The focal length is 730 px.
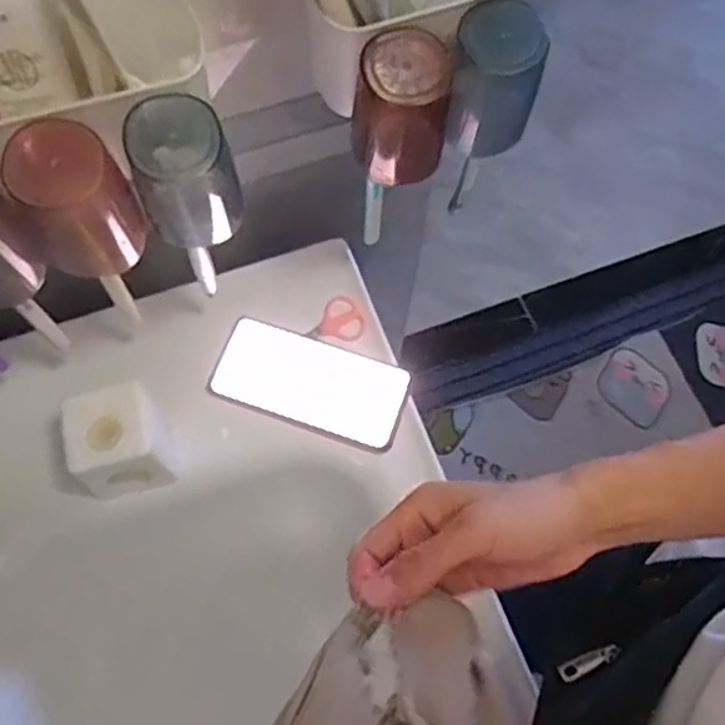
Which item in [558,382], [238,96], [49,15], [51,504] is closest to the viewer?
[49,15]

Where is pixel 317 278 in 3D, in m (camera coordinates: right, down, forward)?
(-0.040, -0.075, 0.664)

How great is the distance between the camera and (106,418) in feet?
1.721

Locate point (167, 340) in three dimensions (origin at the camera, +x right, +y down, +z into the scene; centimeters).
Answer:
(-17.0, -1.9, 64.8)

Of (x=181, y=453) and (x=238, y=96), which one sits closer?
(x=238, y=96)

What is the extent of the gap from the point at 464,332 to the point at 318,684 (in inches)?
46.58

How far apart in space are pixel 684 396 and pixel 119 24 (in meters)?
1.309

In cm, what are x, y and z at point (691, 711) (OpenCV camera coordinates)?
(18.0, 19.1, 39.1)

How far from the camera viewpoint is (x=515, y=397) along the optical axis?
4.776 feet

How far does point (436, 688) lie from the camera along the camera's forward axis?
327 mm

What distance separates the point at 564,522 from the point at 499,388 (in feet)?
3.639

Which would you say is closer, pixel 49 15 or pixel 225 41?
pixel 49 15

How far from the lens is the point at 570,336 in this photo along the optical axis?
58.85 inches

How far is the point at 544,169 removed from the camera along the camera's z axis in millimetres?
1640

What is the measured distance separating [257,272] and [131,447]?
0.209 meters

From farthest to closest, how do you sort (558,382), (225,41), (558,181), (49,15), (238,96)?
(558,181)
(558,382)
(238,96)
(225,41)
(49,15)

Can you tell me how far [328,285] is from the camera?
662 millimetres

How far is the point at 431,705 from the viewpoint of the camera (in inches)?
12.61

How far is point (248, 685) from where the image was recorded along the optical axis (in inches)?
26.51

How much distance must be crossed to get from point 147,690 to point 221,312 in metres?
0.338

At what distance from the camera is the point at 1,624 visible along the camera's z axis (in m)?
0.597

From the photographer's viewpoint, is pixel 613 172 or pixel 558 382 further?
pixel 613 172

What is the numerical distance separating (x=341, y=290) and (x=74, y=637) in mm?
376
